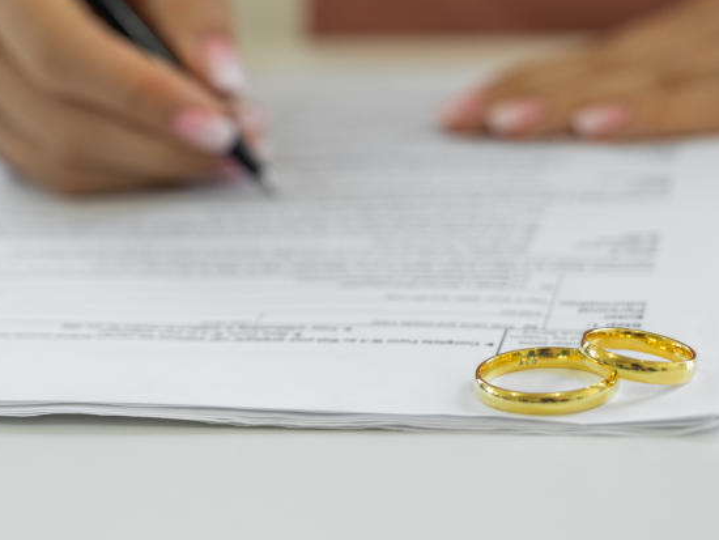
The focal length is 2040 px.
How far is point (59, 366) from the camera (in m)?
0.377
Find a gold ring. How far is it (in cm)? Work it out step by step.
Position in the image: (544, 398)
Edge pixels: (476, 381), (616, 383)
Span in the image = √((616 - 476)² + (383 - 381)²) = 140 px
True span ≈ 2.4 cm
Depth = focal length × true span / span in the image = 2040 × 2.4 / 140 = 35.0 cm
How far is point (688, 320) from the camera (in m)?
0.381
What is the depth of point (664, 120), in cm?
51.2
